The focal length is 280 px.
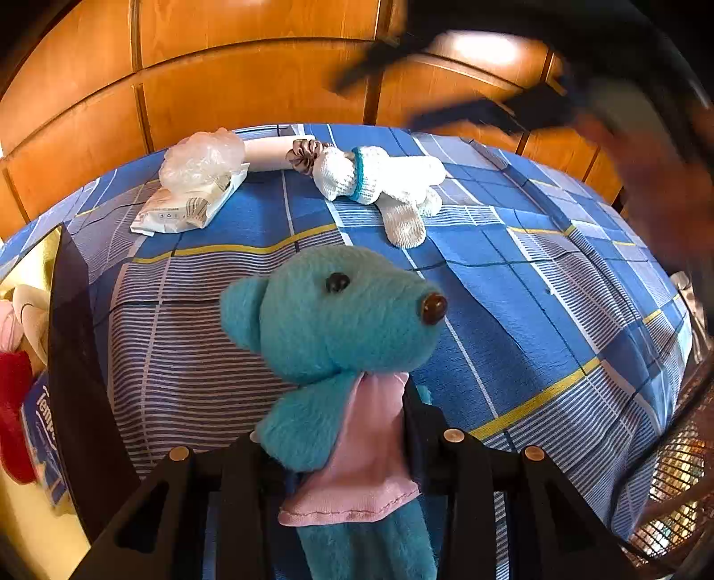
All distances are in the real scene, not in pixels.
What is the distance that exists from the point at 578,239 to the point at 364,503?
14.79 inches

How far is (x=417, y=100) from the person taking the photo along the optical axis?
1.207 ft

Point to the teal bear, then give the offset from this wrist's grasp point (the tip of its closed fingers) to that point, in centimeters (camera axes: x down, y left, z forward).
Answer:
(339, 321), offset (-3.2, 0.4, -5.1)

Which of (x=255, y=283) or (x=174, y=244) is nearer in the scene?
(x=255, y=283)

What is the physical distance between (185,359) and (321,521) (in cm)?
10.2

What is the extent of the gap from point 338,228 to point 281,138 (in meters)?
0.152

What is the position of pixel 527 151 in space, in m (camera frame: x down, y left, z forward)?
(-0.383, -0.413, 0.476)

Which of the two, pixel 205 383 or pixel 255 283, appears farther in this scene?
pixel 205 383

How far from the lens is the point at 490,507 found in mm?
46

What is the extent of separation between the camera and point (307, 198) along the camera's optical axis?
0.709 ft

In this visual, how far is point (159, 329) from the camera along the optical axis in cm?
12.5

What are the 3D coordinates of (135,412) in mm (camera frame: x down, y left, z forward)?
(50, 108, 96)

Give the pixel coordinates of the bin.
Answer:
[85,379]

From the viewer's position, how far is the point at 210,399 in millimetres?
111

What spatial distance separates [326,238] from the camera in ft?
0.602

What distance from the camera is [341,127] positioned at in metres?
0.327

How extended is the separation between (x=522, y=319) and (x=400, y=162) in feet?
0.504

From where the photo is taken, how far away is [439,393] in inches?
4.99
